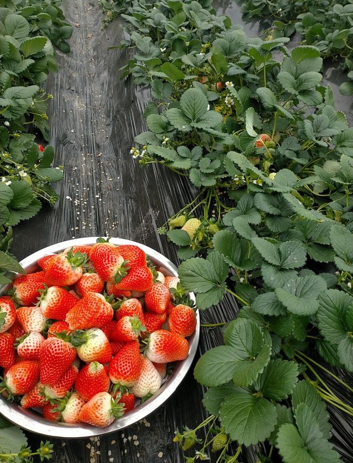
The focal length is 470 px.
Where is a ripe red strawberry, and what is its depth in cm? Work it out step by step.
Pixel: (55, 359)
Edge pixels: (46, 383), (63, 336)
Span in the image = sqrt((63 - 46)**2 + (383 - 336)**2) = 50 px
Physical span ~ 5.3 cm
Distance from the camera = focal length * physical span / span in the image = 470 * 5.3 / 50 = 49.8 cm
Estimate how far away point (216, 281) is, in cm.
54.7
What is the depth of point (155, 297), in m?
0.56
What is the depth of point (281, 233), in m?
0.63
